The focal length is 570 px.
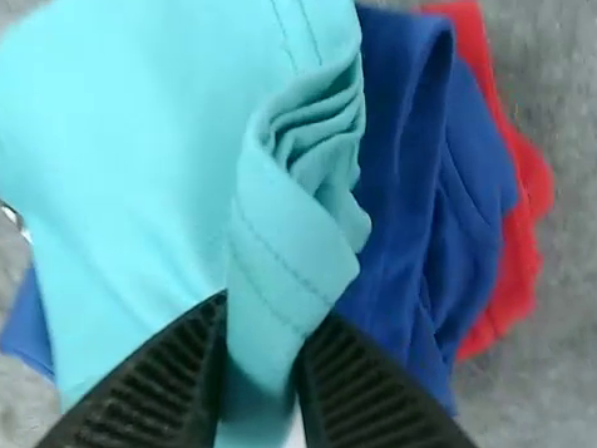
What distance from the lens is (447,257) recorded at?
191 mm

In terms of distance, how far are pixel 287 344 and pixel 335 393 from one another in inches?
0.72

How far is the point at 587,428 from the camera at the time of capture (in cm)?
26.2

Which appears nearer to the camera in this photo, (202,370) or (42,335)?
(202,370)

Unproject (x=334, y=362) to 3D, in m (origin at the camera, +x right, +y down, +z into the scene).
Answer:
(0.007, 0.026, 0.107)

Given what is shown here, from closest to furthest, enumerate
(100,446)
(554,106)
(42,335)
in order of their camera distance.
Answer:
(100,446), (42,335), (554,106)

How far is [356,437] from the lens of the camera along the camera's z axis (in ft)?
0.29

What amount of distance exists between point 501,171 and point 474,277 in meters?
0.04

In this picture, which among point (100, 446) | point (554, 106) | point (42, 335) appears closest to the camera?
point (100, 446)

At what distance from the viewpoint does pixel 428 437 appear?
0.09m

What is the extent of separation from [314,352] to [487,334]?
0.13 metres

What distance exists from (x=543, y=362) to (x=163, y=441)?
21.9cm

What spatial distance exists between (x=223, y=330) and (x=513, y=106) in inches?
7.35

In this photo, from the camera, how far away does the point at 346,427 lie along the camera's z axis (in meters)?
0.09

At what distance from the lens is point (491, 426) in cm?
26.3

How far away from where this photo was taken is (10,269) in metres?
0.26

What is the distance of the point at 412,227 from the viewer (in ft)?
0.58

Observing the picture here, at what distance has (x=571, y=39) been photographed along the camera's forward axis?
0.25 metres

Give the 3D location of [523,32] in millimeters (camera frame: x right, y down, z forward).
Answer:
(97, -83, 247)

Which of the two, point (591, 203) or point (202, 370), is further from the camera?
point (591, 203)

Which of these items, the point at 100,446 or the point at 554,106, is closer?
the point at 100,446

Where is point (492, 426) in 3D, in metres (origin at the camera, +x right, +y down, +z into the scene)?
(0.089, 0.093, 0.263)
